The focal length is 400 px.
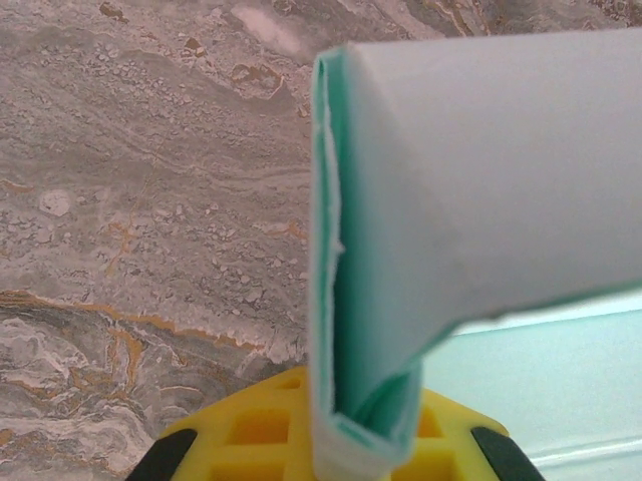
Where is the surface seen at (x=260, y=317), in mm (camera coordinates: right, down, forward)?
(-27, 31, 160)

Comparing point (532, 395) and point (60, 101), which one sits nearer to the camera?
point (532, 395)

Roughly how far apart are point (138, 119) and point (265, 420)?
0.137 m

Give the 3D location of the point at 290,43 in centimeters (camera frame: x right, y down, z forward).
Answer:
(-1.6, -9.0, 17.8)

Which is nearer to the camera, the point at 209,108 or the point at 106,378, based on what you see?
the point at 106,378

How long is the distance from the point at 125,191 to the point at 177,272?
0.038 meters

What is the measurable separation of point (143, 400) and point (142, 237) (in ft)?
0.202

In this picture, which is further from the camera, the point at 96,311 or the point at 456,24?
the point at 456,24

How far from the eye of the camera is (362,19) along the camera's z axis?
0.188 m

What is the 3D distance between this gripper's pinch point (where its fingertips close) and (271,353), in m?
0.071

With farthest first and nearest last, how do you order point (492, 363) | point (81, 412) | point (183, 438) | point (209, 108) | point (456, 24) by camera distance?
point (456, 24) → point (209, 108) → point (81, 412) → point (492, 363) → point (183, 438)

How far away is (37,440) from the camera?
13.7 cm

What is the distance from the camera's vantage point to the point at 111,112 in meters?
0.157

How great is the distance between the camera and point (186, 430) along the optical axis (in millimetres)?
63

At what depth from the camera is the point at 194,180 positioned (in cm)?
16.1

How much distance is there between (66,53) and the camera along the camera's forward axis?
0.156 metres

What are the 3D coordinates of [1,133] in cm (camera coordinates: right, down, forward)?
(-12.3, -4.1, 14.7)

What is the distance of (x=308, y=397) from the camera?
7.3 cm

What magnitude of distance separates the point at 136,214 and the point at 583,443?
173mm

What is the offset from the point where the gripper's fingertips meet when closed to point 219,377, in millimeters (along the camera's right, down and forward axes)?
(-43, 18, 60)

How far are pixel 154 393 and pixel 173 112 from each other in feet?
0.367

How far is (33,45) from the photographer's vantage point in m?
0.153

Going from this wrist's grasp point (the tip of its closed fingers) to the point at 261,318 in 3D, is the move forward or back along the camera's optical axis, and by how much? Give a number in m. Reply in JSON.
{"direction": "forward", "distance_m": 0.067}

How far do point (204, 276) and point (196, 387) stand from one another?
0.141 ft

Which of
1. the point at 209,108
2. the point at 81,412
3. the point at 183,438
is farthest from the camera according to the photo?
the point at 209,108

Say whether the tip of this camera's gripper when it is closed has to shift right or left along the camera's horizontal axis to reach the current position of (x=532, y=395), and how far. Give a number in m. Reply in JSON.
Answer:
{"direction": "right", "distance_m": 0.060}

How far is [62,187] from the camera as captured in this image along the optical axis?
14.9 centimetres
